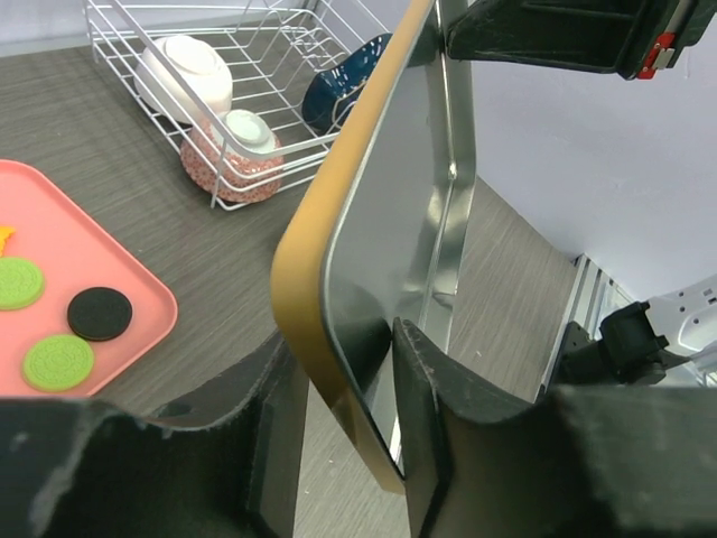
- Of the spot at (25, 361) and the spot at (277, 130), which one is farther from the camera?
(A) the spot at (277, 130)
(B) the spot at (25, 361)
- (A) the spot at (277, 130)
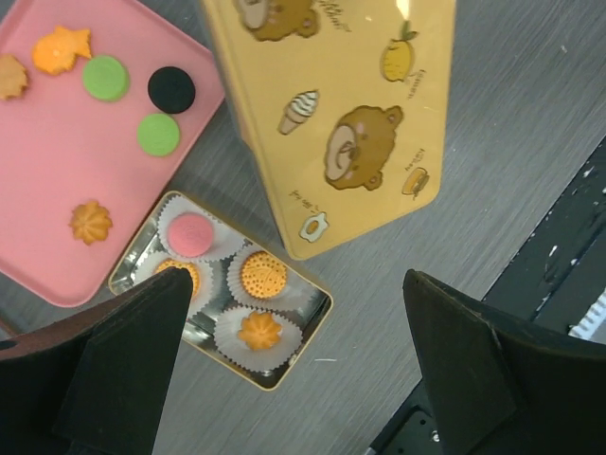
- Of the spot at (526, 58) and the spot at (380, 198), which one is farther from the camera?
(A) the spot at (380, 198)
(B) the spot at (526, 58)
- (B) the spot at (526, 58)
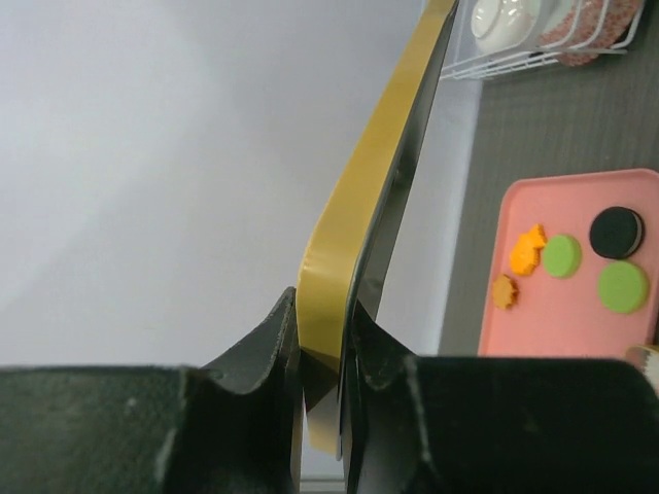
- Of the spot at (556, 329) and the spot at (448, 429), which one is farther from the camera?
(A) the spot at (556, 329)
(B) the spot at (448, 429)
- (A) the spot at (556, 329)
